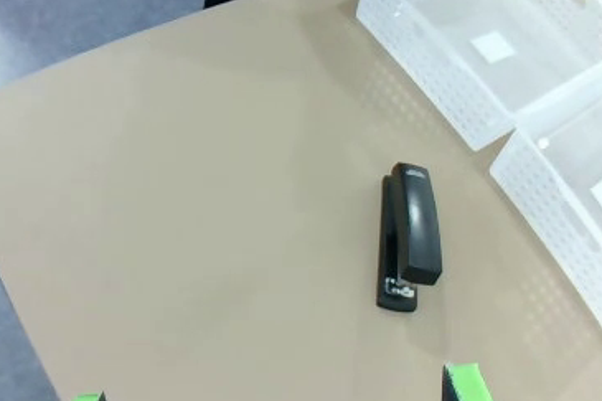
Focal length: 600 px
est. length of the black stapler located at (411,240) (metres):
0.118
